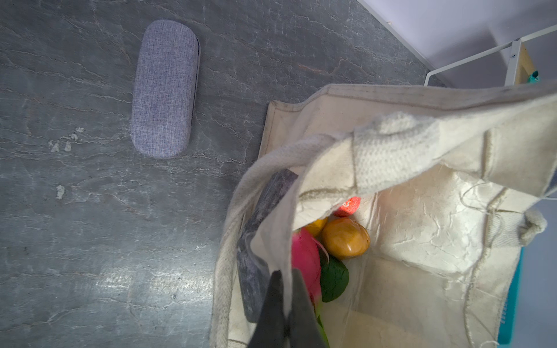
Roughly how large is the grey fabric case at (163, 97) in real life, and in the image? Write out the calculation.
Actual size ≈ 15.9 cm
Endpoints: (155, 157), (174, 21)
Size in the image = √((174 − 155)² + (157 − 21)²) = 137 px
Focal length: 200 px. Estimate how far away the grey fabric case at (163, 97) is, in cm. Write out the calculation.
Distance from the camera = focal length × actual size ÷ size in the image = 200 × 15.9 ÷ 137 = 23.2 cm
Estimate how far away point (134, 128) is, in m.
0.225
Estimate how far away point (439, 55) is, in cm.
52.6
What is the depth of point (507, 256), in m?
0.220
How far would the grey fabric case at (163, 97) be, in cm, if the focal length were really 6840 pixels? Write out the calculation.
Distance from the camera = focal length × actual size ÷ size in the image = 6840 × 15.9 ÷ 137 = 793.8 cm
